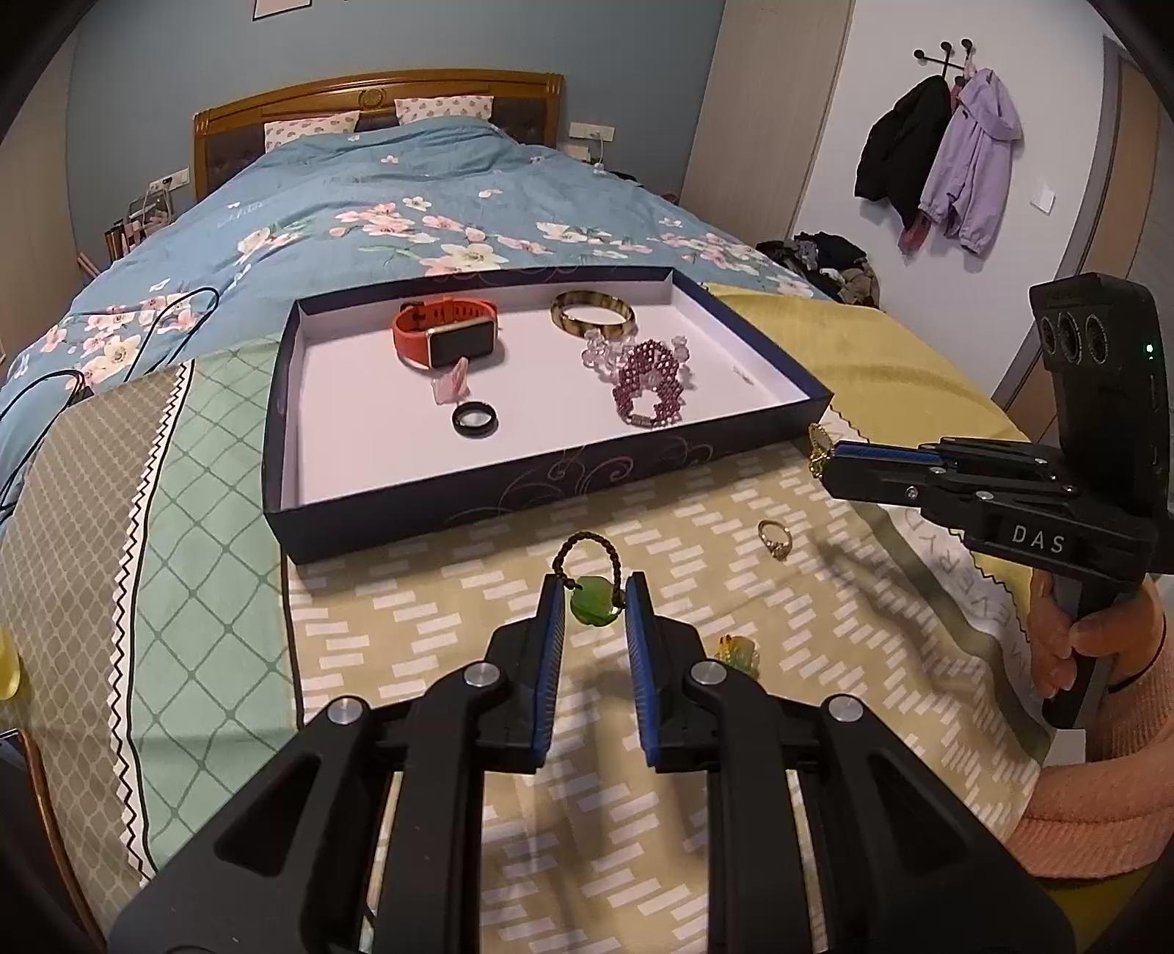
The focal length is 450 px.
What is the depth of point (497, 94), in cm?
151.8
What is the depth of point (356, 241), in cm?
49.0
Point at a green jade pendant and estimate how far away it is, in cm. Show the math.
Position in the image: (593, 607)
Endpoints: (585, 576), (600, 626)
Apparent size = √((600 - 585)² + (626 - 576)²) = 52 px
True size ≈ 1.5 cm
Depth = focal length × true size / apparent size = 450 × 1.5 / 52 = 13.0 cm
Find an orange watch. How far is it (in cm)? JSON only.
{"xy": [442, 332], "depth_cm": 23.3}
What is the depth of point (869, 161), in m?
1.169
